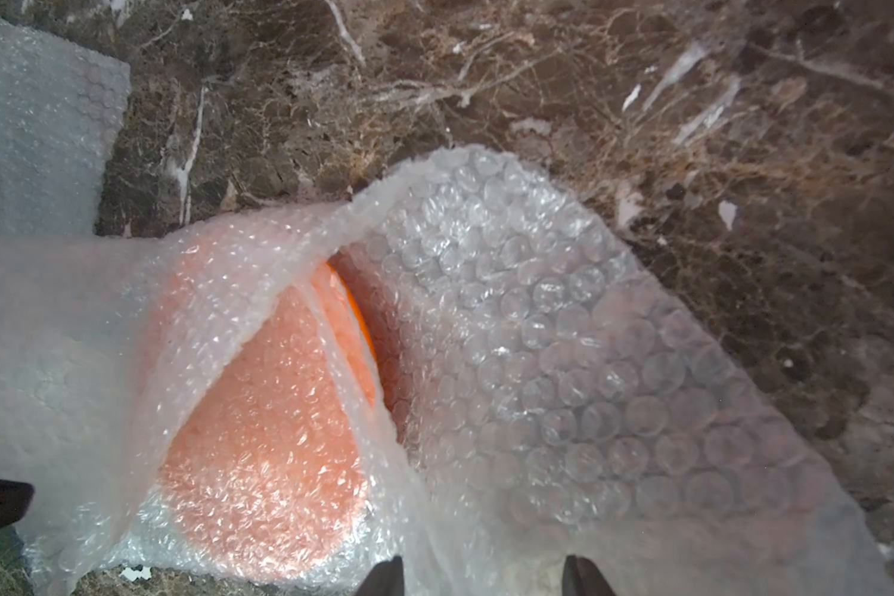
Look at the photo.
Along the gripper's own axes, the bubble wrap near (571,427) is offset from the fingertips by 3 cm right, 0 cm up and 5 cm forward.
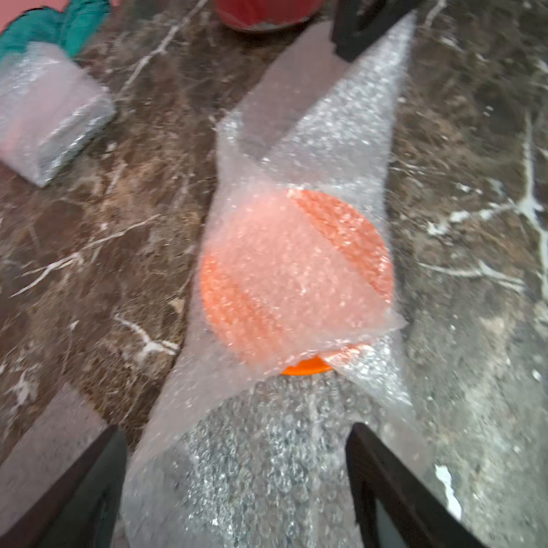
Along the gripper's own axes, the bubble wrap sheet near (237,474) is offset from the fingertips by 0 cm right, 13 cm down and 7 cm forward.
